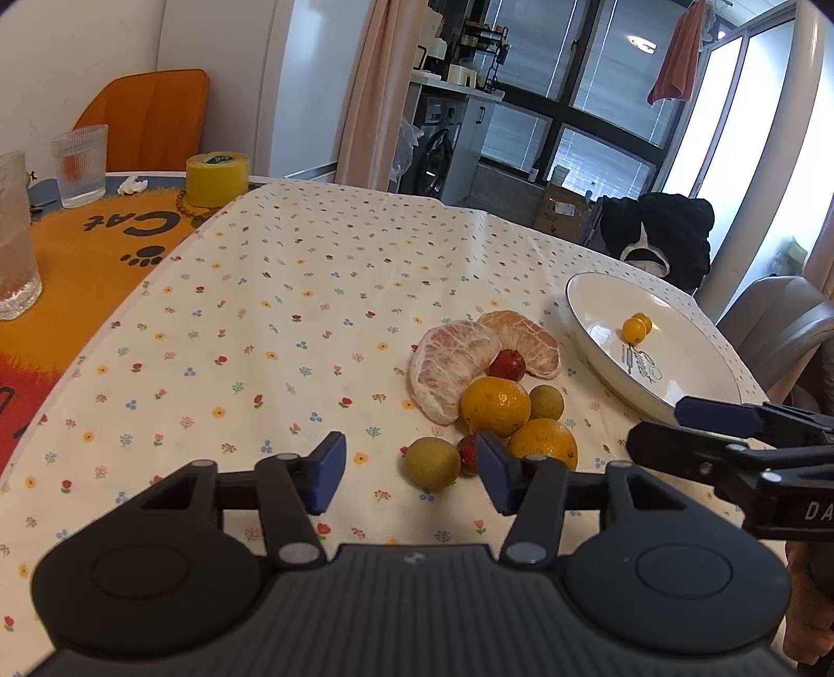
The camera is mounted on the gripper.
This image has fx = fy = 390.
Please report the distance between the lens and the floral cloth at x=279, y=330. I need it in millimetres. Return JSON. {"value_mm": 245}
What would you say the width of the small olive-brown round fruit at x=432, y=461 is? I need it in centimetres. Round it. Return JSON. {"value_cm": 3}
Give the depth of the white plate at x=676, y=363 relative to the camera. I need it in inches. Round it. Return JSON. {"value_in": 13}
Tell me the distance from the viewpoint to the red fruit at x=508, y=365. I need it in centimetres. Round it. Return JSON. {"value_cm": 26}
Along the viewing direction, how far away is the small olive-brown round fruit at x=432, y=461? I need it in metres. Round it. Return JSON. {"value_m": 0.18}
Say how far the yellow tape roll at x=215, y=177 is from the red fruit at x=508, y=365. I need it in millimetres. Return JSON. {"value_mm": 370}
